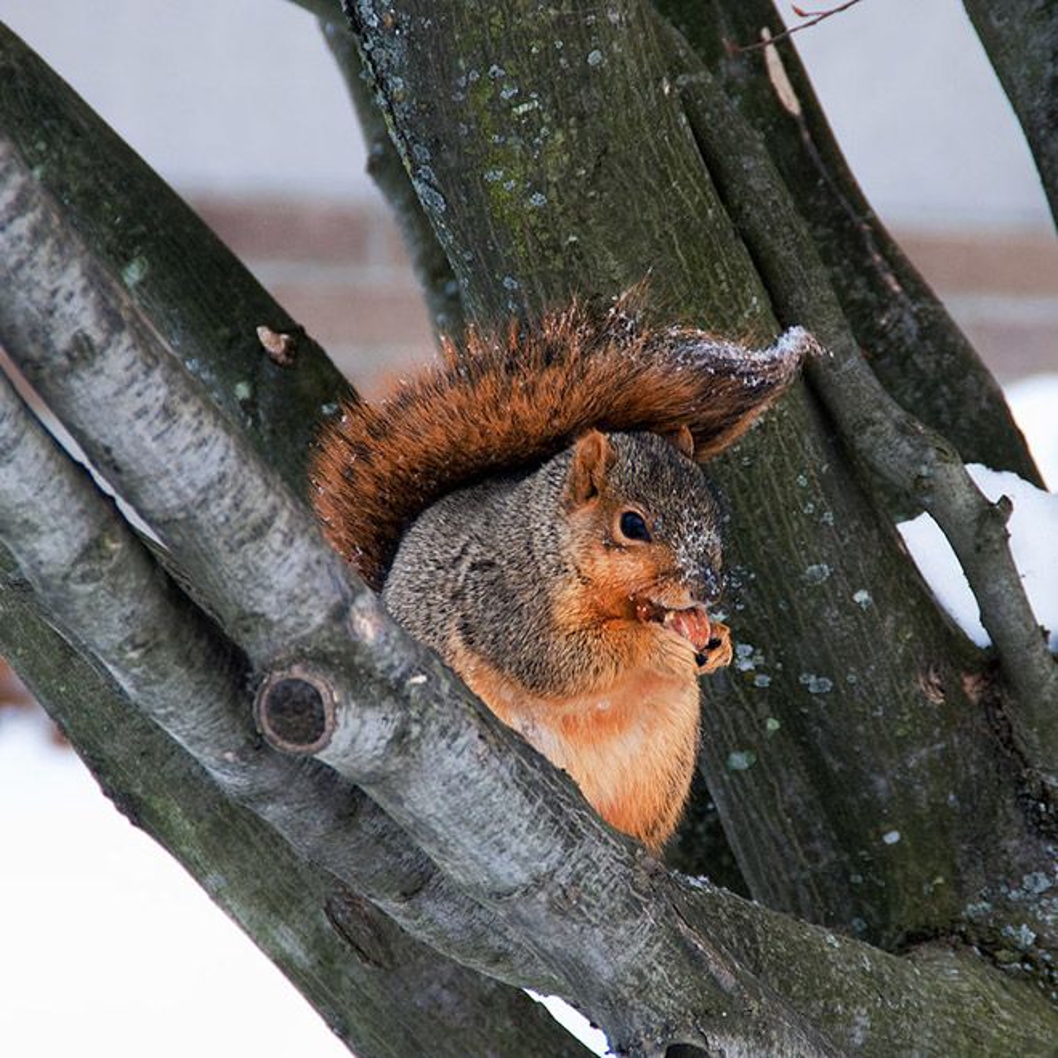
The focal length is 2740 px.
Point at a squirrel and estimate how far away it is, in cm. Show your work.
Position in the image: (561, 531)
Edges: (513, 324), (653, 848)
Span in the image = √((653 − 513)² + (848 − 324)²) = 542 px
True span ≈ 21.5 cm
Depth = focal length × true span ÷ span in the image = 2740 × 21.5 ÷ 542 = 108.7 cm
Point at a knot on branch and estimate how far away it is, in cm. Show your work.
Position in the image: (295, 710)
Edges: (279, 670), (311, 754)
Span in the image = √((311 − 279)² + (754 − 670)²) = 90 px
True span ≈ 2.7 cm
Depth = focal length × true span ÷ span in the image = 2740 × 2.7 ÷ 90 = 82.2 cm
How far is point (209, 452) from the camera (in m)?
0.797
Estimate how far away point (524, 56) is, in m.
1.082
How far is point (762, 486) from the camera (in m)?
1.126
